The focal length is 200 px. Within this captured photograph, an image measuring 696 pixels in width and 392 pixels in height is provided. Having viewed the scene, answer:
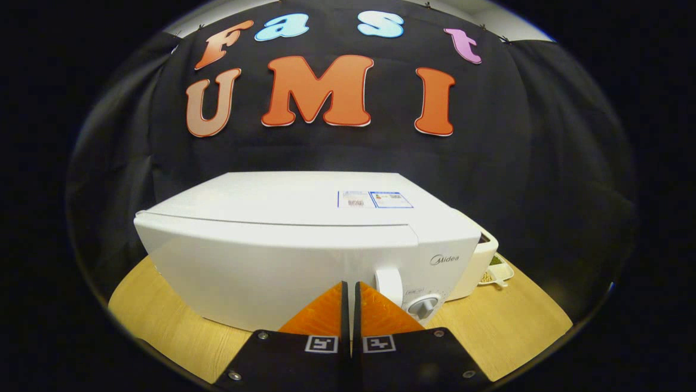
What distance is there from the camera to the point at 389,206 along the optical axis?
0.197 metres

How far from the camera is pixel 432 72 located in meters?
0.503

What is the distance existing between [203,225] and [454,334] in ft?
1.354

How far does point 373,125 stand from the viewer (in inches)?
22.13

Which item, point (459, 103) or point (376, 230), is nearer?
point (376, 230)

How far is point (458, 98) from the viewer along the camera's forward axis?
53.6cm

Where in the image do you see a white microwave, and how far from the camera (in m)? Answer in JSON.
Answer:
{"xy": [296, 243], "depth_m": 0.132}

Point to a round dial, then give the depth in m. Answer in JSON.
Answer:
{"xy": [423, 307], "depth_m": 0.169}

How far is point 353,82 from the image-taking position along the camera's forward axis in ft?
1.678

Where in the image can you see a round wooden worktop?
[158,330]

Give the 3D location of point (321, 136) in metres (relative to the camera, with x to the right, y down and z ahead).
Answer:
(-0.081, -0.208, 0.567)

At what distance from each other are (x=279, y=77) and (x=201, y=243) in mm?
611

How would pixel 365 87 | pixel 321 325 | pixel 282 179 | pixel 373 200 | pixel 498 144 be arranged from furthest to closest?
1. pixel 498 144
2. pixel 365 87
3. pixel 282 179
4. pixel 373 200
5. pixel 321 325

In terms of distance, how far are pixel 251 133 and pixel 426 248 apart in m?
0.624

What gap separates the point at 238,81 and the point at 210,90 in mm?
134

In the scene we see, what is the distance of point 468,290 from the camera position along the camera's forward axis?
0.292m

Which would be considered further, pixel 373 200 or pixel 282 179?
pixel 282 179

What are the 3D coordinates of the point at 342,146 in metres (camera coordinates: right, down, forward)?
(-0.016, -0.175, 0.579)

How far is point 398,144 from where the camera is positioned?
1.914 ft

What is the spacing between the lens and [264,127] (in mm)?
549
